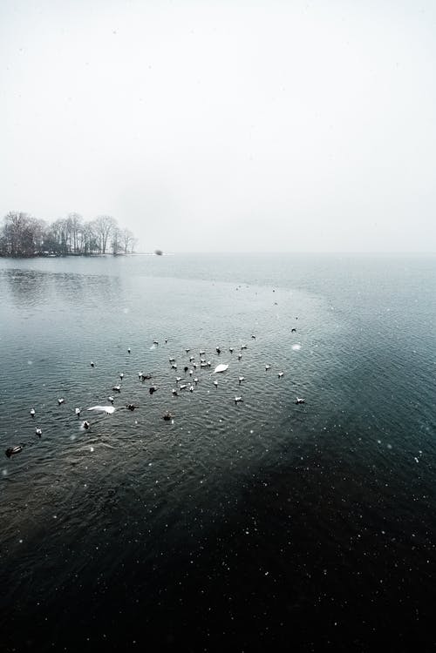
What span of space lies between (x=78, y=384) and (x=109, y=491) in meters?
16.4

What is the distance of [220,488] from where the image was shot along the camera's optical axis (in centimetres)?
2098

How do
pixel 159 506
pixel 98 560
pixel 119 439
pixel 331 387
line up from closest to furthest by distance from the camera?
pixel 98 560 → pixel 159 506 → pixel 119 439 → pixel 331 387

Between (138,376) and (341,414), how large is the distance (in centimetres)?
2215

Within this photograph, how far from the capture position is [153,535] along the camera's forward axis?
17578mm

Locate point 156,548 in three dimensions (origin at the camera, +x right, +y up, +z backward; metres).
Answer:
(-3.32, -11.97, -16.86)

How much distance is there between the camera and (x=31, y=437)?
81.6ft

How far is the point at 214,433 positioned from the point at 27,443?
14.6 meters

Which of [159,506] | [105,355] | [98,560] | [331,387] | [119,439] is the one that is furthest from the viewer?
[105,355]

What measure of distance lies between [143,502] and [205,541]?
4.62m

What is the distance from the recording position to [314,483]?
2148cm

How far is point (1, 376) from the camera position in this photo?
34.6 meters

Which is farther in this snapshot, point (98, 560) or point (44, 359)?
point (44, 359)

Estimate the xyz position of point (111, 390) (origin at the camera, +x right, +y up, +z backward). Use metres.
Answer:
(-11.25, -6.75, -32.91)

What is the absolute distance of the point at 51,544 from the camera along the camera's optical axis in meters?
16.8

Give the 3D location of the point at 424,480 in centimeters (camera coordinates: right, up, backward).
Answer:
(1456, -1087, -2206)

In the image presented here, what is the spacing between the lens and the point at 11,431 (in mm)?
25578

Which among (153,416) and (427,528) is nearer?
(427,528)

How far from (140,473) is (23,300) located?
63.3 metres

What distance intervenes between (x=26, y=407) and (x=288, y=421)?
24122 mm

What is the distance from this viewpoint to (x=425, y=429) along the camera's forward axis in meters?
27.7

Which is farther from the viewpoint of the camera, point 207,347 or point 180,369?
point 207,347

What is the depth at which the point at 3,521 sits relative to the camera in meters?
17.9
